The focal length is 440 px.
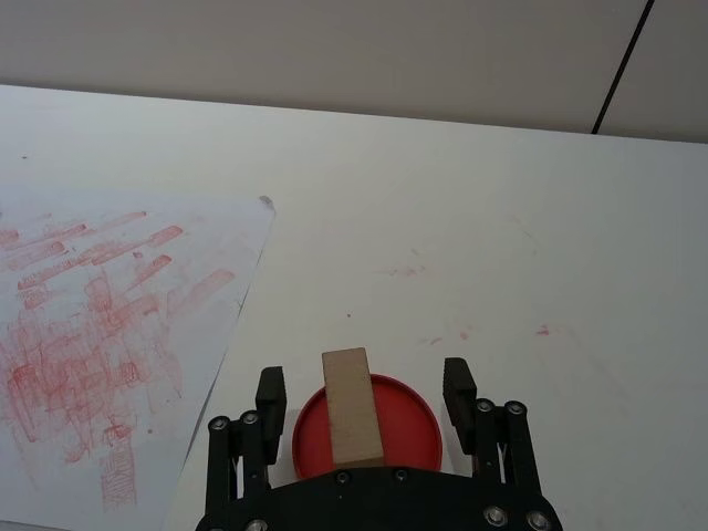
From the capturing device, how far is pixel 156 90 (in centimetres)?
40.4

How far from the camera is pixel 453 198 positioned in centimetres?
31.4

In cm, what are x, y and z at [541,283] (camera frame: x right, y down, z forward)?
(11.2, 1.1, 26.2)

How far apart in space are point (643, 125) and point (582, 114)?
5.4cm

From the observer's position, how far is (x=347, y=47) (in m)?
0.358

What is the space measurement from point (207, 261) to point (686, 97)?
40.0cm

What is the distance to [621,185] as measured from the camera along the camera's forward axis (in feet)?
1.083

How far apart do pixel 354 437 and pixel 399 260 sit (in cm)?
13.4

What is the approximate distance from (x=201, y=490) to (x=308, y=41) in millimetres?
333

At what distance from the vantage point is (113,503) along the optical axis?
0.175 meters

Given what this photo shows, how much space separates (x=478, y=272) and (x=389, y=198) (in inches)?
3.38

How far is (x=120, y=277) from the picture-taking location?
0.842 ft

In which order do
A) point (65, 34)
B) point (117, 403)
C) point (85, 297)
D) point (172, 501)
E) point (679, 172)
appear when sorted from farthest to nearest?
point (65, 34) → point (679, 172) → point (85, 297) → point (117, 403) → point (172, 501)

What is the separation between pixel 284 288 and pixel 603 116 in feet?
1.051

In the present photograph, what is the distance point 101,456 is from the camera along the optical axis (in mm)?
187

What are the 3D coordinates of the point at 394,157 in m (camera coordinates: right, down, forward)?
(0.030, -0.086, 0.346)

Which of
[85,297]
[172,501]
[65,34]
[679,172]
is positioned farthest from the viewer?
[65,34]

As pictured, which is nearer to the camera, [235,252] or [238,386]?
[238,386]

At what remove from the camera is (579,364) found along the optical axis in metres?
0.225

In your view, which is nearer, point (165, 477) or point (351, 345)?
point (165, 477)

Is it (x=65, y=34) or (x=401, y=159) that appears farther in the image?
(x=65, y=34)

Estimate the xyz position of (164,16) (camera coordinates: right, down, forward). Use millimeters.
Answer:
(-159, -207, 356)

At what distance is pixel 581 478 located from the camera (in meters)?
0.186
